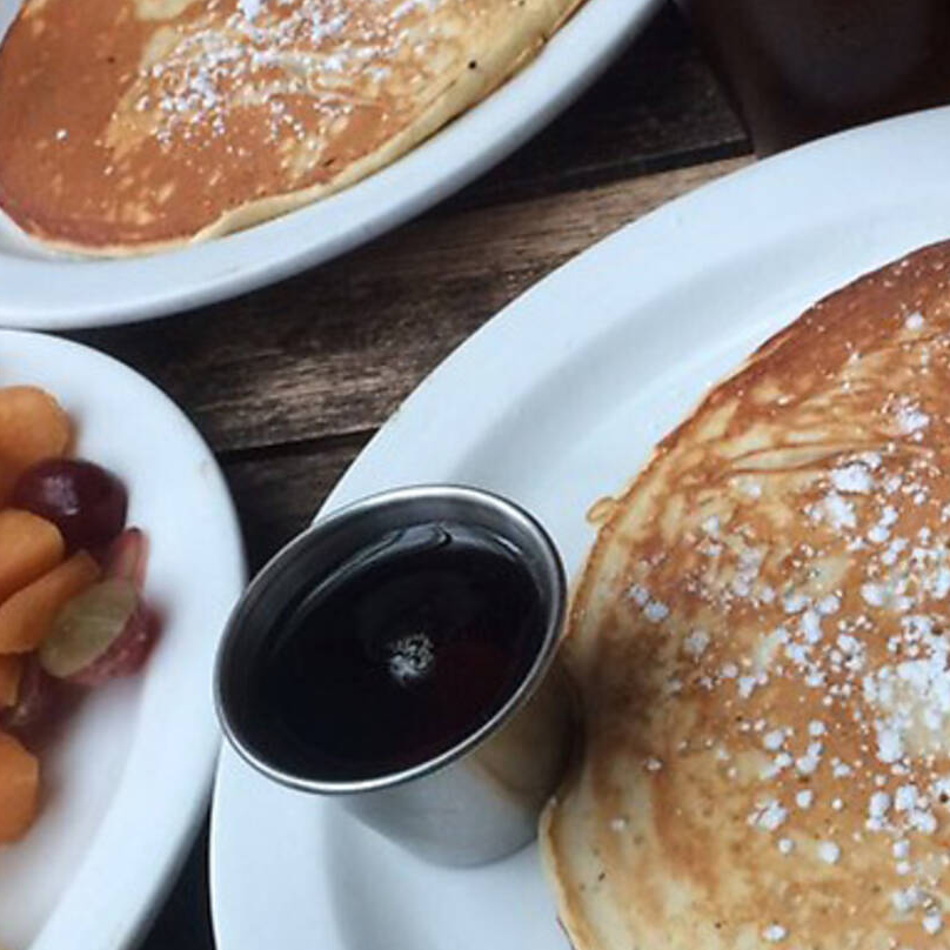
Estimate, in the real 3D scene, the distance from the metal syrup cup at <481, 761> to the large pancake at <298, 7>. -> 0.261 metres
If you measured from the camera, would the large pancake at <298, 7> or the metal syrup cup at <481, 761> be closer? -> the metal syrup cup
Tell me if pixel <246, 22> is farther away than pixel <131, 674>. Reply YES or NO. -> YES
Say which is nearer to the lens: pixel <199, 372> or pixel <397, 677>. -> pixel <397, 677>
Measure pixel <199, 372> to pixel <131, 674>, straight line. -> 0.099 metres
